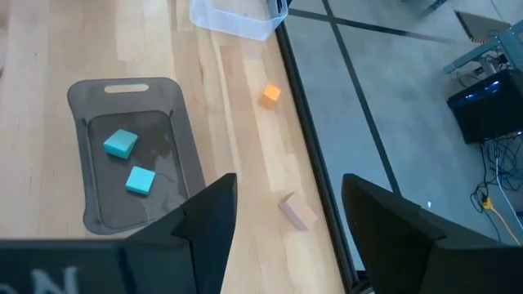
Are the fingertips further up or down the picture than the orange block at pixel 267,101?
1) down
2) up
1)

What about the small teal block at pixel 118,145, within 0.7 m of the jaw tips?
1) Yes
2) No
1)

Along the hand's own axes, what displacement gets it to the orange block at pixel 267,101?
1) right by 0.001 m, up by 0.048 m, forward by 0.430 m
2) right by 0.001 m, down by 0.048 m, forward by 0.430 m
2)

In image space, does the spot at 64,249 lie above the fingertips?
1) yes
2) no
2)

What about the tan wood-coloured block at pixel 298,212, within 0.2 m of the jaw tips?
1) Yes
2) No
2)

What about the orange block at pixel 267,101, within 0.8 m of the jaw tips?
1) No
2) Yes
2)

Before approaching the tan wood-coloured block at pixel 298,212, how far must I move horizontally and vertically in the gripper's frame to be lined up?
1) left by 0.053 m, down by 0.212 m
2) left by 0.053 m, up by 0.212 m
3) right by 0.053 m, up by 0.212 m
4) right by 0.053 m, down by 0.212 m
4)

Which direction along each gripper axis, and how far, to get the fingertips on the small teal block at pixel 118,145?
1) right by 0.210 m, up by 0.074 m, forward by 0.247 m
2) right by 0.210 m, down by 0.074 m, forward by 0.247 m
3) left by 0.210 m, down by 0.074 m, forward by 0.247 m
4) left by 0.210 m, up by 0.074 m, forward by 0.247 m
3)

